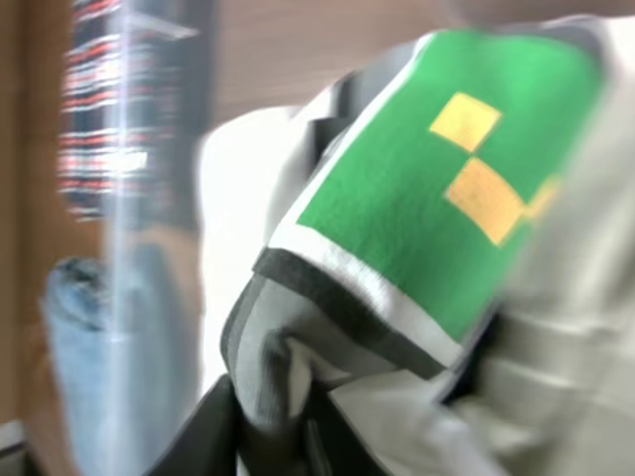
From the camera's point of view, is the point at x=180, y=308 or the point at x=494, y=323 farther away? Use a full sentence. -> Of the point at x=494, y=323 and the point at x=180, y=308, the more distant from the viewpoint is the point at x=180, y=308.
Okay, the point at x=595, y=35 versus the point at x=216, y=89: which one's closer to the camera? Use a full sentence. -> Between the point at x=595, y=35 and the point at x=216, y=89, the lens is nearest to the point at x=595, y=35.
Which is more close to camera, the point at x=181, y=241 or the point at x=5, y=66? Use a full sentence. -> Between the point at x=181, y=241 and the point at x=5, y=66, the lens is nearest to the point at x=181, y=241.
How much is the distance from the point at x=180, y=308 to the point at x=181, y=241? A rough figure will do. Use a full sentence. -> The direct distance between the point at x=180, y=308 and the point at x=181, y=241 works out to 0.06 m.
Tell me the distance from the viewpoint to the point at x=167, y=304. A rough figure will do. Tell me briefly. -> The camera depth at the point at x=167, y=304 is 0.37 m.
